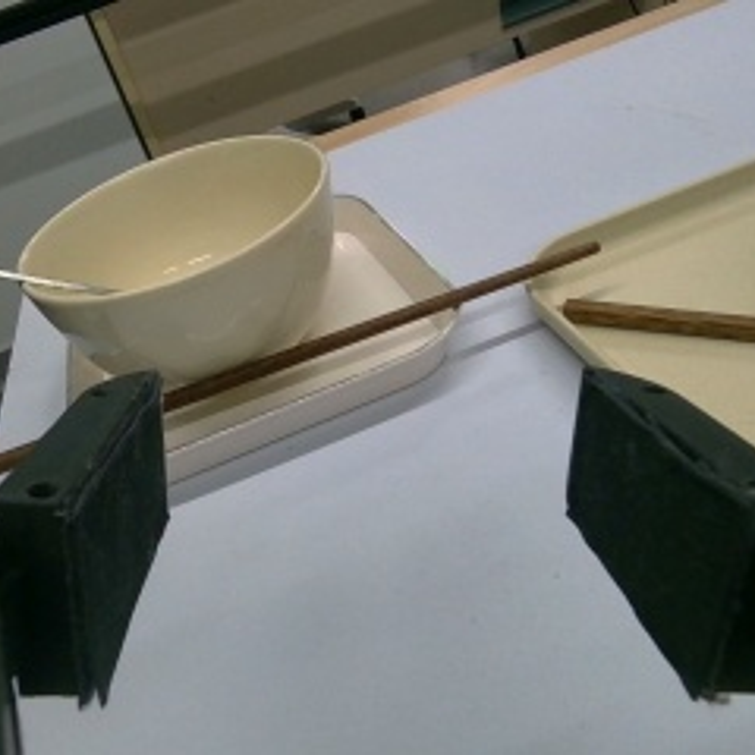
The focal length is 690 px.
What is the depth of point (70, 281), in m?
0.272
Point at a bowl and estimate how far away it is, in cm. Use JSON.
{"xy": [199, 234], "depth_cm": 30.3}
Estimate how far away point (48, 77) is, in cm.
125.7
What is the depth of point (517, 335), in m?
0.249
